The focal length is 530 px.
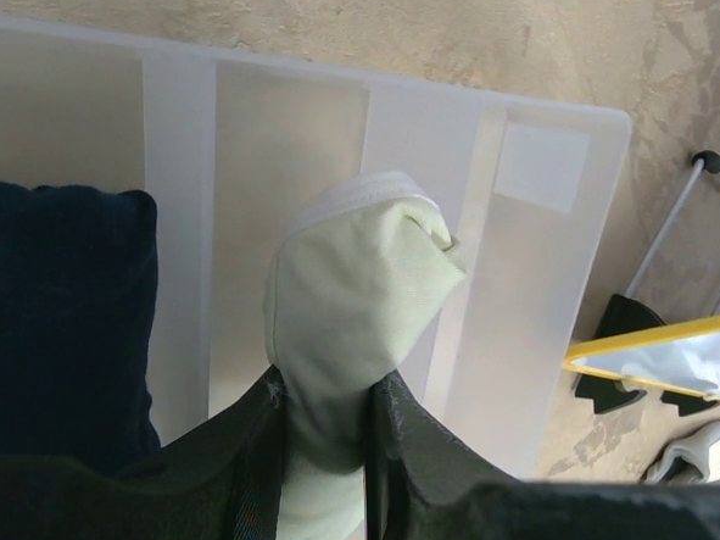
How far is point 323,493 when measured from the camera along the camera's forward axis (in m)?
0.128

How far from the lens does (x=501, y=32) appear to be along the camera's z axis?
203mm

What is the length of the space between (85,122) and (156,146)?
0.061 feet

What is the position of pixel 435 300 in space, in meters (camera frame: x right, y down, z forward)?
(0.018, 0.007, 0.122)

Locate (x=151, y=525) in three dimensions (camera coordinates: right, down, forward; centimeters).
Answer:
(-1.9, 2.3, 4.6)

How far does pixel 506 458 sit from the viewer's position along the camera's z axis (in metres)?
0.233

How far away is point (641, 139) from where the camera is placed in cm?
28.0

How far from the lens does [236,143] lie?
0.529 ft

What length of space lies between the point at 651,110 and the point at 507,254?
0.397ft

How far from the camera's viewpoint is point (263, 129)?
0.539 feet

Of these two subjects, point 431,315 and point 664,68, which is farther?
point 664,68

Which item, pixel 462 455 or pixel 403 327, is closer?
pixel 462 455

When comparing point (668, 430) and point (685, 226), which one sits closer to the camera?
point (685, 226)

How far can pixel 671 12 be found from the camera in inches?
10.10

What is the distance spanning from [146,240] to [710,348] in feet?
0.806

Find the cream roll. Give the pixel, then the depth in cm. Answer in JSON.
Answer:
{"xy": [358, 291], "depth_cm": 11.5}

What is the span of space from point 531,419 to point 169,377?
14.6 centimetres

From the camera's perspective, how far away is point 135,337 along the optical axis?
0.387 ft

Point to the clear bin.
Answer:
(524, 291)
